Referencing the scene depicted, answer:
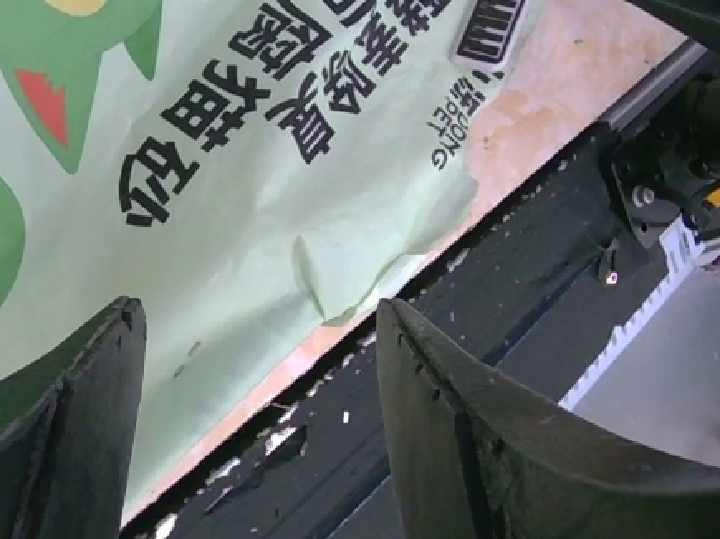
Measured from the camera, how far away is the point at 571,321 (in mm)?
427

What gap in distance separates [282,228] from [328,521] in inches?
7.08

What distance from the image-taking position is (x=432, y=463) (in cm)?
10.5

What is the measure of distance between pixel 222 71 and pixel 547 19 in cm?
24.4

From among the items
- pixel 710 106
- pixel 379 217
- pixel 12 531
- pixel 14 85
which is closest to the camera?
pixel 12 531

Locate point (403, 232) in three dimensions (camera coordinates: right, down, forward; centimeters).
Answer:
(1.2, -1.2, 22.5)

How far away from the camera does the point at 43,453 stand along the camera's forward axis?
7.8 centimetres

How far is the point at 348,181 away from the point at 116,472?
12.7cm

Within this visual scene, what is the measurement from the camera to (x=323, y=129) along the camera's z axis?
22.0 cm

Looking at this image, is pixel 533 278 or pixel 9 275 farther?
pixel 533 278

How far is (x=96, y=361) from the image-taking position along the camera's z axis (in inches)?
4.06

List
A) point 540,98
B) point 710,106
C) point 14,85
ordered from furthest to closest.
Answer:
point 710,106
point 540,98
point 14,85

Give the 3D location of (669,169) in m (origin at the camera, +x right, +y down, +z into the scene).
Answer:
(0.184, -0.061, 0.457)

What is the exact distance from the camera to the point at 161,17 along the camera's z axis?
8.28 inches

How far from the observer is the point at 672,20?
0.291 metres

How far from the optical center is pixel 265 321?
0.208m

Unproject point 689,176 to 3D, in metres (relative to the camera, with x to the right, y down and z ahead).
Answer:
(0.202, -0.059, 0.473)

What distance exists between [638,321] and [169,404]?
35.1 centimetres

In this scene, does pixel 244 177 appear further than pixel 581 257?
No

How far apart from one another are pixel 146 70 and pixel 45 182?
4.6 cm

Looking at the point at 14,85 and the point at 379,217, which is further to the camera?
the point at 379,217

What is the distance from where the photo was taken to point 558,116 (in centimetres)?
41.3

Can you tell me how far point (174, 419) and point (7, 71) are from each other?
0.355ft
